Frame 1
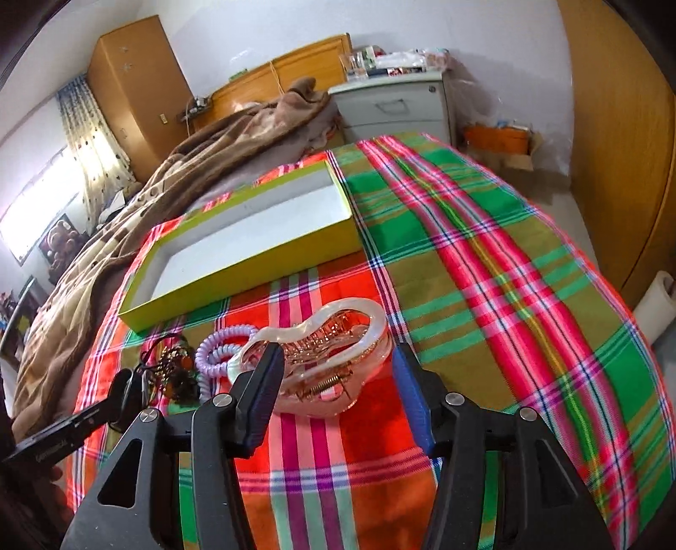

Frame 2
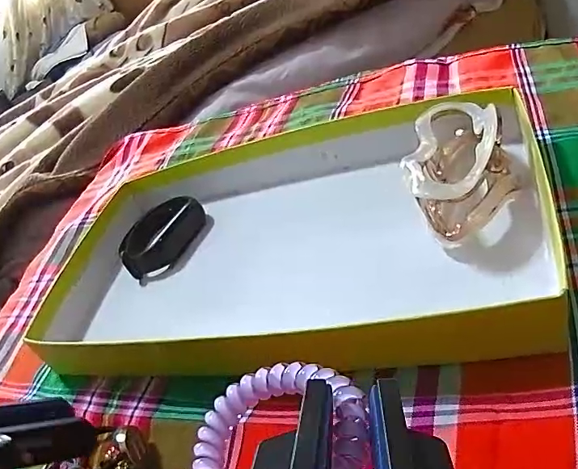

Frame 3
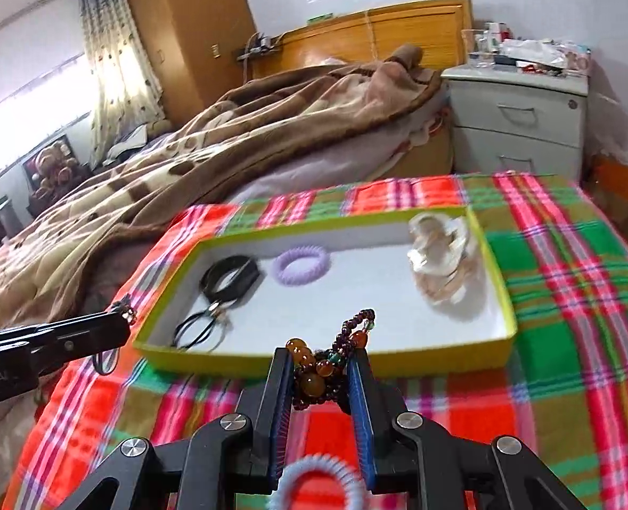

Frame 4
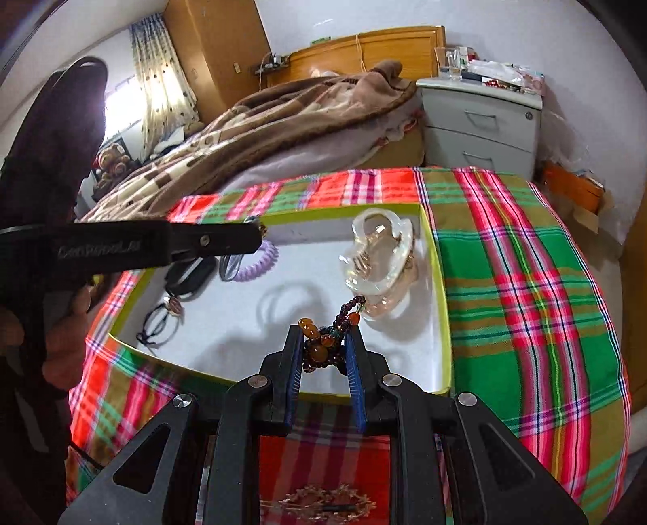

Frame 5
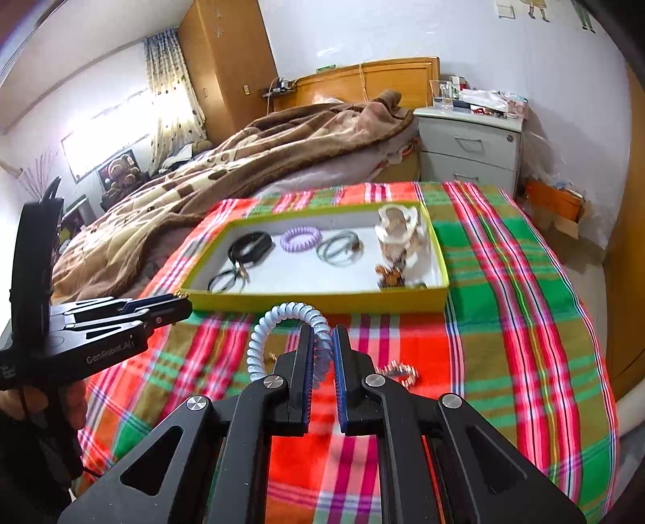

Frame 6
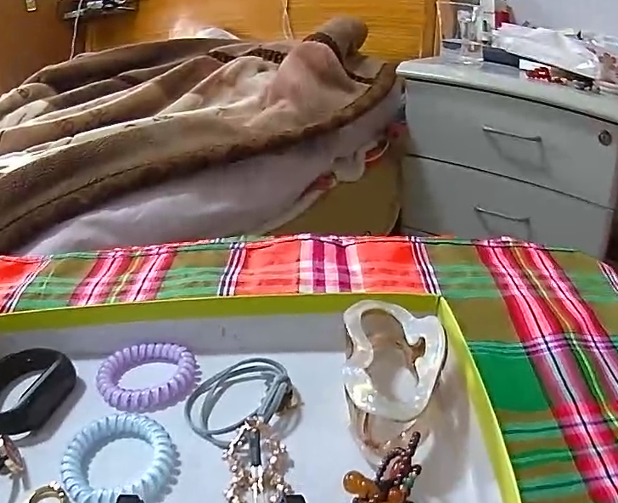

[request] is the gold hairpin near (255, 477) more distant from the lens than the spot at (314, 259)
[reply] No
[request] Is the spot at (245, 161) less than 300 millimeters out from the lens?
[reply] No
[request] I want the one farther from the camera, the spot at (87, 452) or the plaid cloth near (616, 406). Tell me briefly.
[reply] The plaid cloth near (616, 406) is farther.
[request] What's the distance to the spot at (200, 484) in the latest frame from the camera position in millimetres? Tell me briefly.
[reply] It's 202 millimeters away.
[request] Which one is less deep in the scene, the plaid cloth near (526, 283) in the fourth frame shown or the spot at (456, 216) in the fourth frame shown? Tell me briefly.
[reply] The plaid cloth near (526, 283) in the fourth frame shown is nearer the lens.
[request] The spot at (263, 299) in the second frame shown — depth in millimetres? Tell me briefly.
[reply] Close to 246 millimeters.
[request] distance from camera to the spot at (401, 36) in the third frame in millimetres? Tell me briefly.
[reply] 1115 millimeters or so.
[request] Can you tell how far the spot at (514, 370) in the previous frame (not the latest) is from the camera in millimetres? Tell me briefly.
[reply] Looks like 140 millimeters.
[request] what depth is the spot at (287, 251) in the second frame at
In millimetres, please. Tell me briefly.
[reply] About 266 millimeters from the camera.
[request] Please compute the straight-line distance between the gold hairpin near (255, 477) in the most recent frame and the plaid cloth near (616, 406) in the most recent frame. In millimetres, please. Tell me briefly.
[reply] Approximately 200 millimeters.
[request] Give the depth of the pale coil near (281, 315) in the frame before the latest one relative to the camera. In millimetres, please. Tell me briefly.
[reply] 145 millimeters from the camera.
